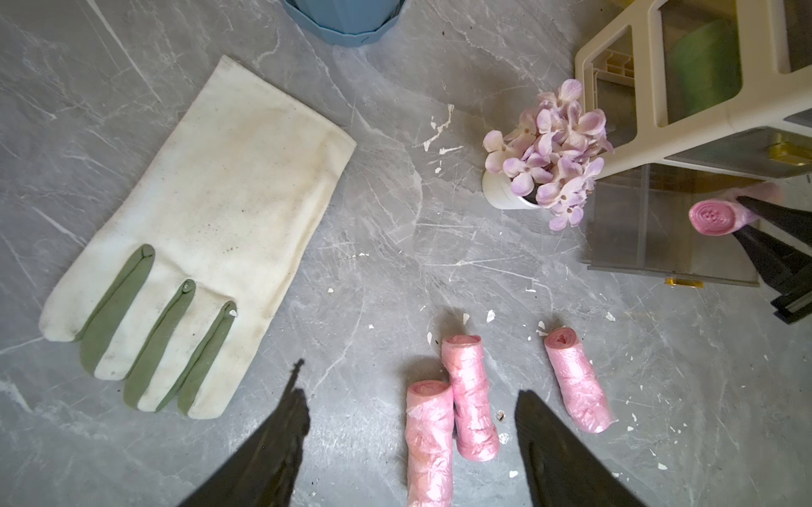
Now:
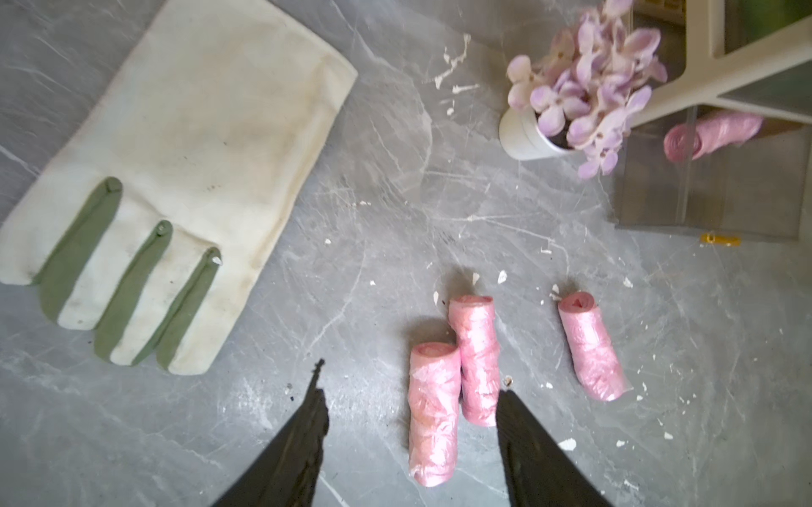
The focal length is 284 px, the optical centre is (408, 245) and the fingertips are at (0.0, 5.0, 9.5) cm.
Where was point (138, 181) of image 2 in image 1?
[168, 247]
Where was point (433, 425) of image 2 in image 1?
[429, 462]
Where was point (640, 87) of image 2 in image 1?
[594, 156]
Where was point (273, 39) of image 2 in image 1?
[284, 121]
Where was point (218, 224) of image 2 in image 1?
[235, 280]
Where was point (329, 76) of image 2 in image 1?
[332, 148]
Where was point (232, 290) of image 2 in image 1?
[245, 339]
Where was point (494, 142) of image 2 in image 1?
[478, 194]
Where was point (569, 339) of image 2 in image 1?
[556, 373]
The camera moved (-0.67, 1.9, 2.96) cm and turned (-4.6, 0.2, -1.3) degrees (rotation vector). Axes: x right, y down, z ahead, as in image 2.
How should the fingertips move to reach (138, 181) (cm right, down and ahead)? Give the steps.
Same point in image 1: (168, 247)
Lens distortion: small, but non-square pixels can throw off triangulation
Estimated depth ~ 19.0 cm
Right of the camera ~ -18.1 cm
Down from the camera ~ -4.0 cm
From the fingertips = (right, down, depth) - fingertips = (-18.1, -4.0, 19.0) - (0.0, 5.0, 9.5) = (-18.1, -9.0, 9.5) cm
Would closing now pinch that exact spot? no
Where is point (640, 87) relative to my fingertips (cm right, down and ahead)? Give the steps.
Same point in image 1: (594, 156)
Lens distortion: small
Without the rotation = (594, 156) rotated by (4.6, -0.2, 1.3) degrees = (600, 135)
Parallax in y = 135 - 87 = 48 px
Pixels from centre = 135 - 245 = -110 px
Depth = (focal length * move down - pixels from centre * move ahead) / parallax = (284 * 1.9 - (-110) * 2.96) / 48 = (539.6 - (-325.6)) / 48 = 865.2 / 48 = 18.0 cm
Right of the camera ~ 14.7 cm
Down from the camera ~ -9.4 cm
From the fingertips = (right, down, depth) - fingertips = (14.7, -9.4, 18.0) - (0.0, 5.0, 9.5) = (14.7, -14.4, 8.5) cm
Would closing now pinch that exact spot? no
